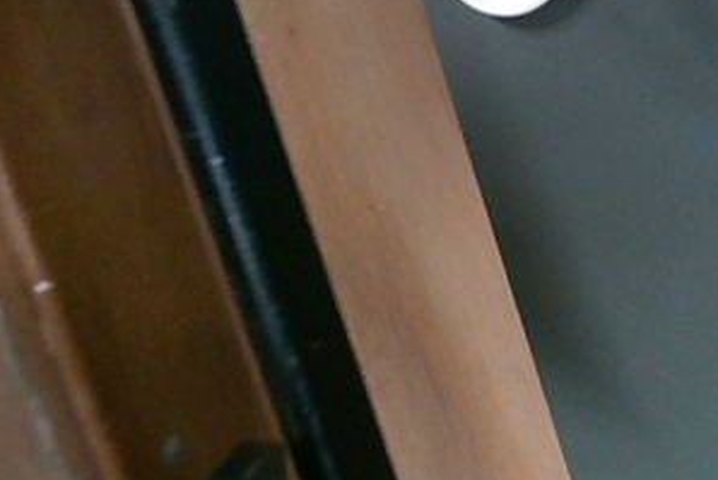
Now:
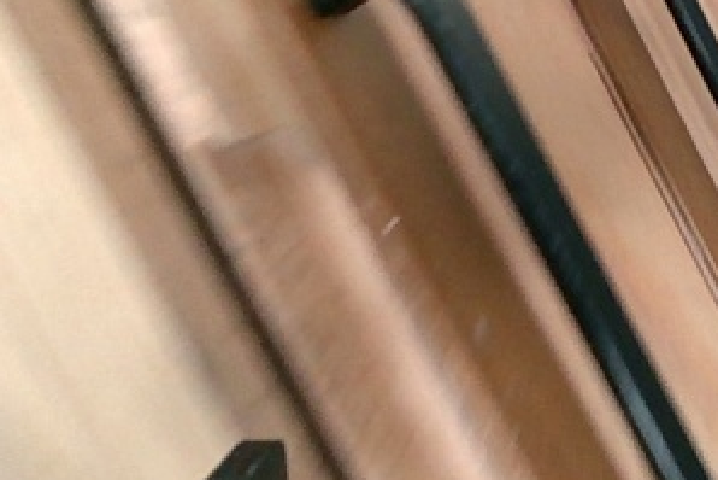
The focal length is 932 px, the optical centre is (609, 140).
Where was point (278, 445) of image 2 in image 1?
on the gripper
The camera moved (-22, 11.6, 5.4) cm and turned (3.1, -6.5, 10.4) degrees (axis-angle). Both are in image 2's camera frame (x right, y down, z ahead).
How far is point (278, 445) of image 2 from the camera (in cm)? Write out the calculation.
Match in image 1: it moves with the camera, so can't triangulate
Estimated depth ≈ 13.7 cm
